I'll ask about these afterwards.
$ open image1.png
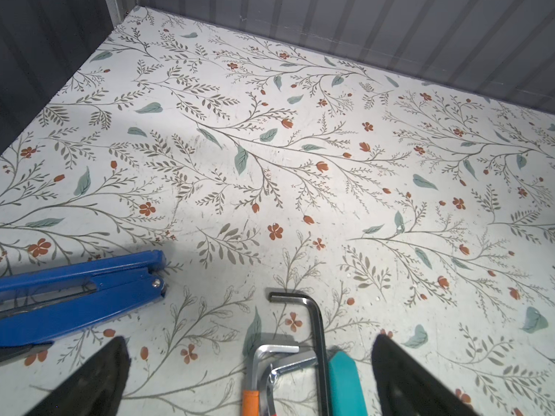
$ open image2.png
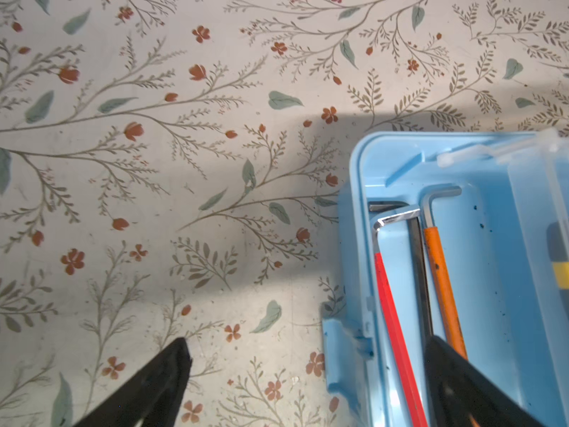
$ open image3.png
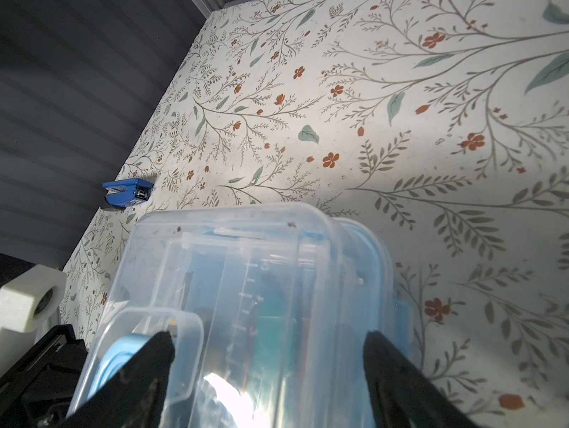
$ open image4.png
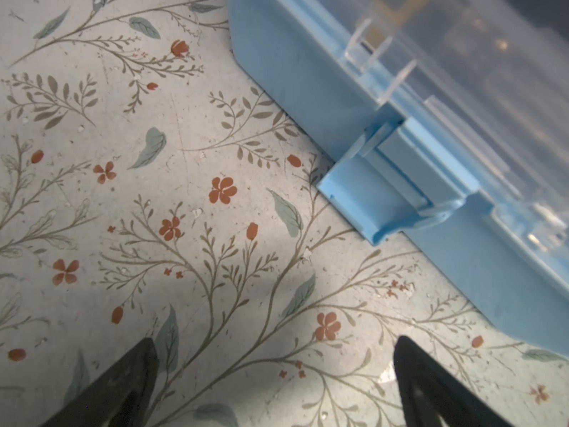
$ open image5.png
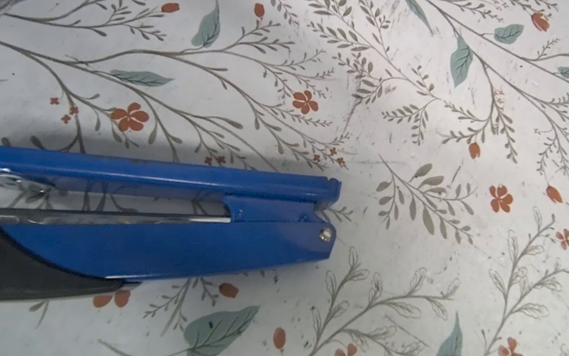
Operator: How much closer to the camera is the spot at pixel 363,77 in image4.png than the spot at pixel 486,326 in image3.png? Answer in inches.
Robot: 2.6 inches.
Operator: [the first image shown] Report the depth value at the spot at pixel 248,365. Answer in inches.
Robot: 7.3 inches.
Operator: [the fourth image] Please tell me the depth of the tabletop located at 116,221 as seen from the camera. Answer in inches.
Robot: 5.2 inches.
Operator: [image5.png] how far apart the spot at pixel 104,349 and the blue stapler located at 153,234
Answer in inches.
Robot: 2.0 inches.
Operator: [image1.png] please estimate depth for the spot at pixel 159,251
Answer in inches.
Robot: 7.2 inches.
